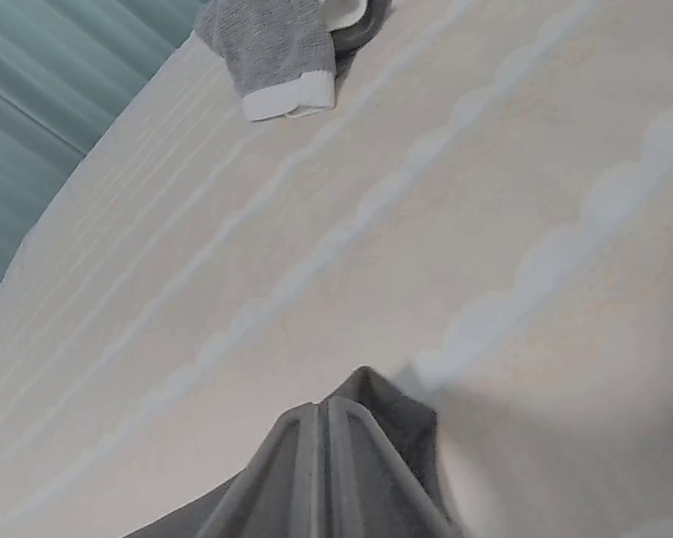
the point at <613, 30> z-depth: 12.6 cm
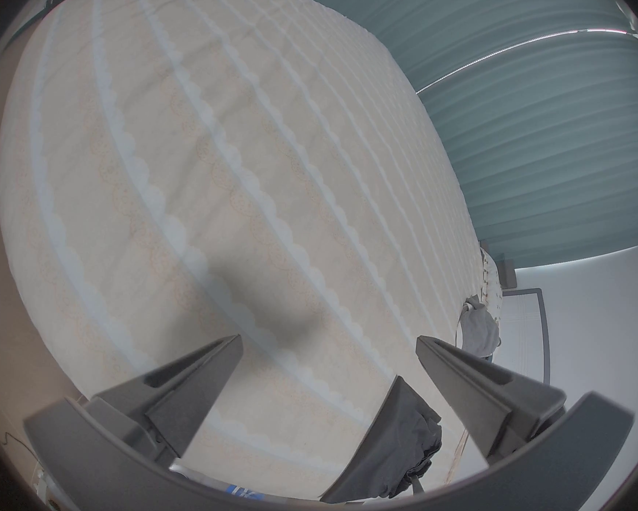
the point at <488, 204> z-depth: 114.8 cm
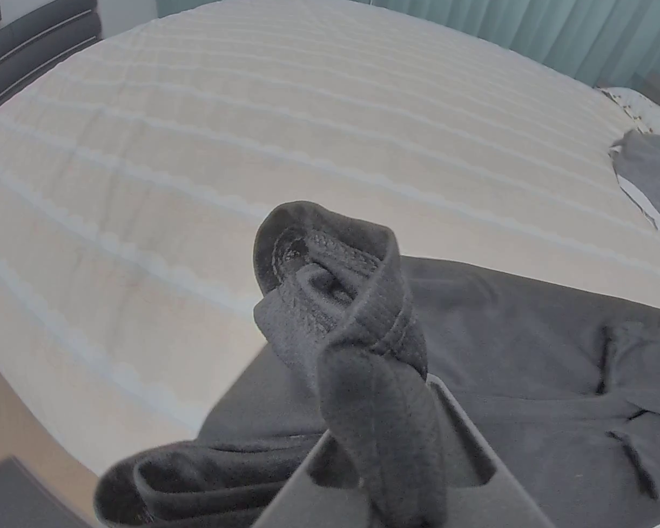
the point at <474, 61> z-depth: 56.2 cm
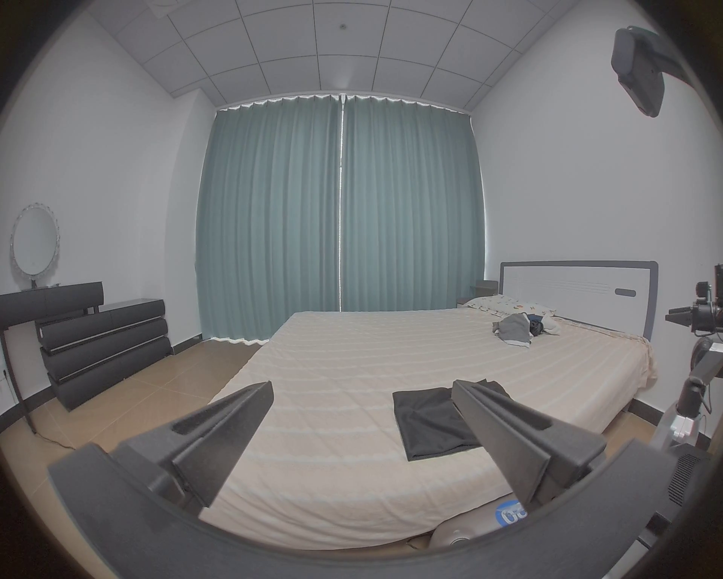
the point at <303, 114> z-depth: 172.3 cm
